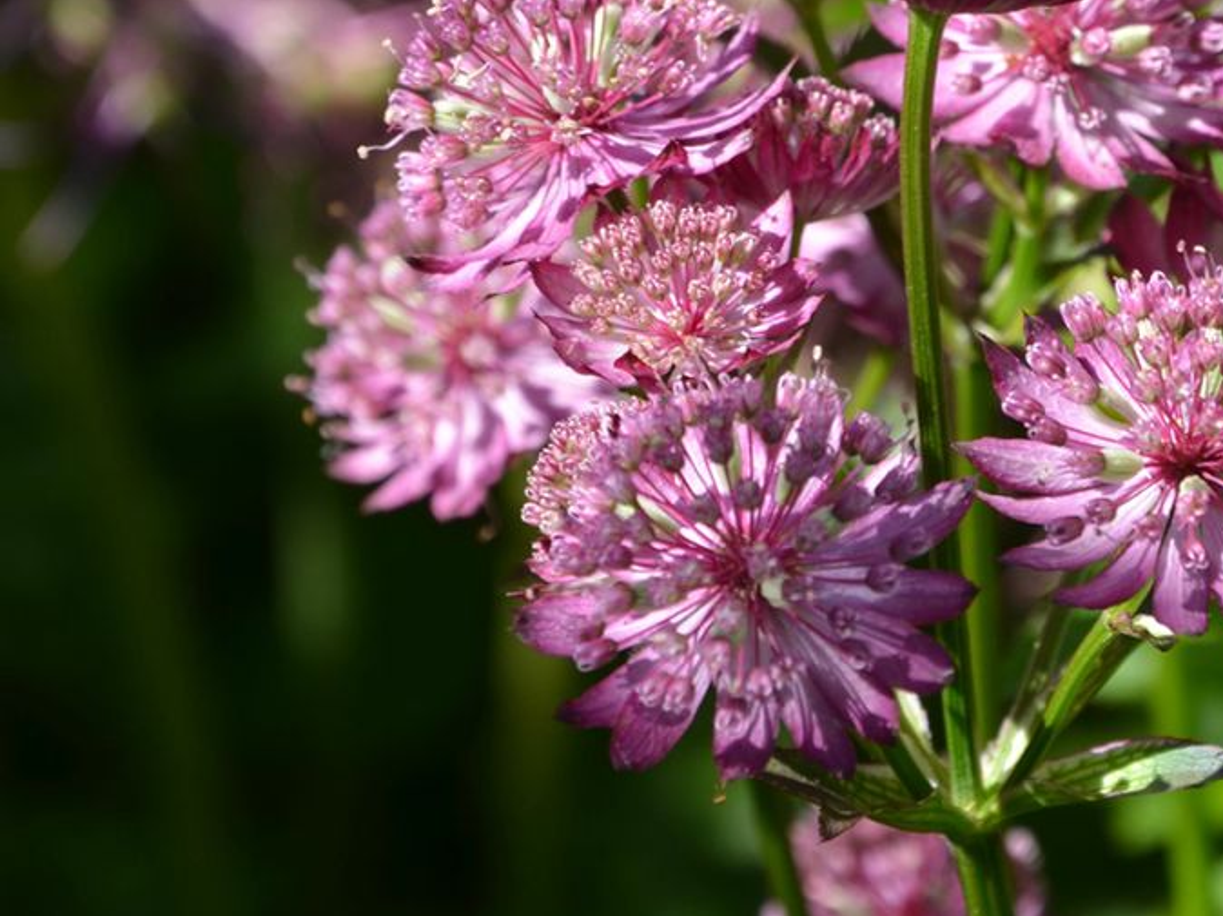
Measured from the camera, the green leaf at pixel (1127, 771) is 249 millimeters away.
Measured from the camera, the pale pink floret at pixel (741, 570) is 246 millimeters away.
The distance of the pale pink floret at pixel (741, 570) from the green leaf at pixel (1127, 771) is about 30 millimeters.
Width-wise, the pale pink floret at pixel (741, 570) comes in at 30 millimeters.
